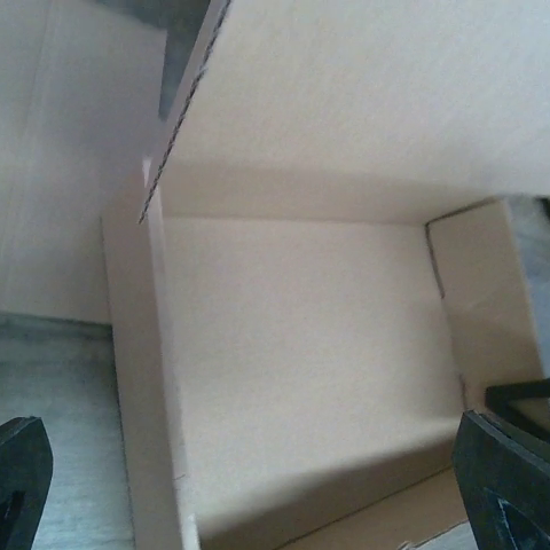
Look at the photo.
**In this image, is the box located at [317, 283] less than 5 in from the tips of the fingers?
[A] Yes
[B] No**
B

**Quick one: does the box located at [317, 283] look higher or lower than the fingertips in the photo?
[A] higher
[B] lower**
A

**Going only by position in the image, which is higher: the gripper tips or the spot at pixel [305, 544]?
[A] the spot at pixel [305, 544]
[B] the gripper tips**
B

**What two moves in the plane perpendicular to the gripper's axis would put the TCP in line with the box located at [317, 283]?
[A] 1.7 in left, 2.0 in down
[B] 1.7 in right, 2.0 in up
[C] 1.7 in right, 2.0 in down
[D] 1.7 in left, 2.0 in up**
C

